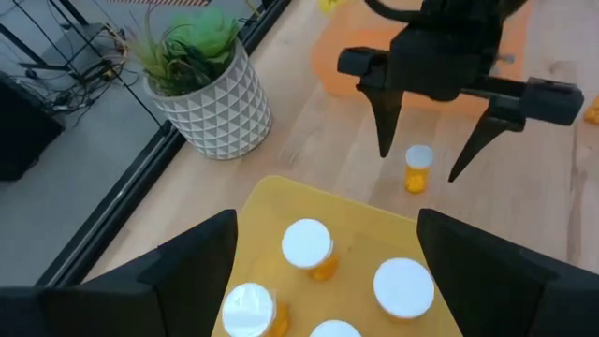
finger-to-bottle at (306, 243) gap = 6.5 inches
